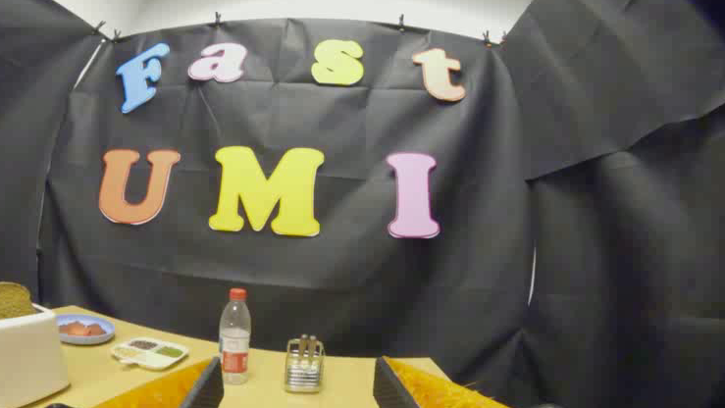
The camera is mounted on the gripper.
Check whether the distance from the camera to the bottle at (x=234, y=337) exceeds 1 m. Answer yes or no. No
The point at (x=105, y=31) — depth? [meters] Approximately 0.915 m
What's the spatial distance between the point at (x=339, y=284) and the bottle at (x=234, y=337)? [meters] Approximately 0.454 m
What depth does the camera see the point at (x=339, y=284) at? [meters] Approximately 0.931 m
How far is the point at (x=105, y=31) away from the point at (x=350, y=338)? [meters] Approximately 1.919 m
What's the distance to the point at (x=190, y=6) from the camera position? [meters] Approximately 1.071 m
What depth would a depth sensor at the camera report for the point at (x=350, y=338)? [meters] Approximately 0.904 m
